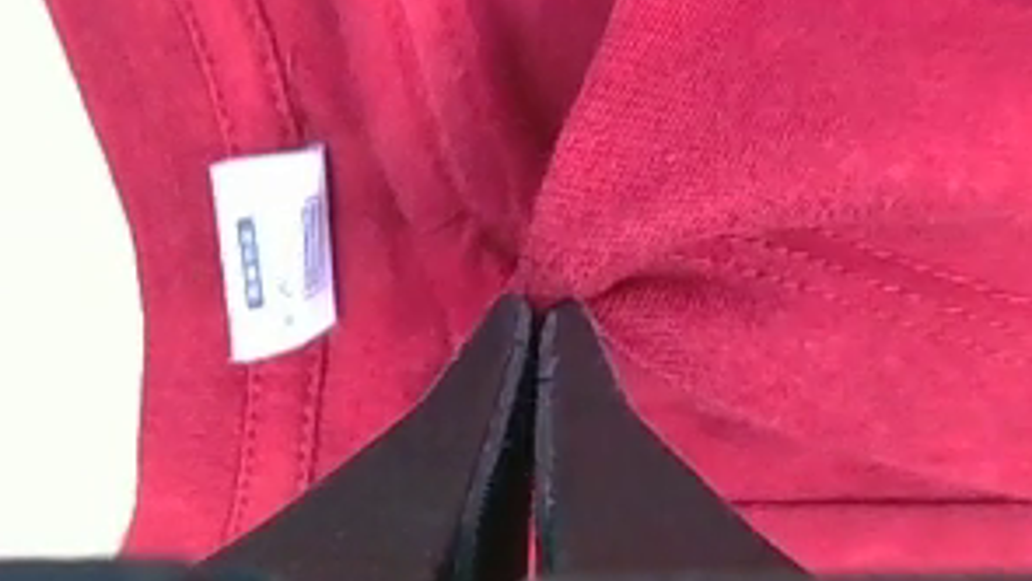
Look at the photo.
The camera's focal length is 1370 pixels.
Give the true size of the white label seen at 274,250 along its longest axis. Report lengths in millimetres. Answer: 27
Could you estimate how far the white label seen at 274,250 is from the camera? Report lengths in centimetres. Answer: 18.3
